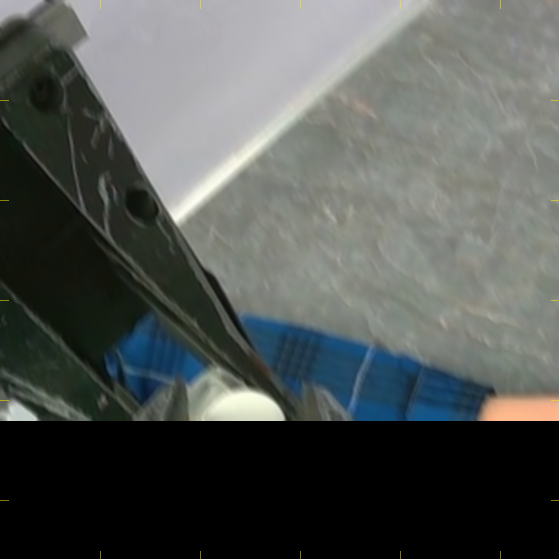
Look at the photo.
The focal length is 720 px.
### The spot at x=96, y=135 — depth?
Roughly 166 mm.

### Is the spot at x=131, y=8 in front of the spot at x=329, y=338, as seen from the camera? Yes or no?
No.

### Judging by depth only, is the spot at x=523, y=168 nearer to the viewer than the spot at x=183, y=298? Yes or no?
No.

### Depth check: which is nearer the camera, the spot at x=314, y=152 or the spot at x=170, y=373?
The spot at x=170, y=373.

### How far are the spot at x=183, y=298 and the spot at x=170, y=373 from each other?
Roughly 506 mm.

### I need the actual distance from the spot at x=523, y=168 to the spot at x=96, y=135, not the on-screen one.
Roughly 568 mm.

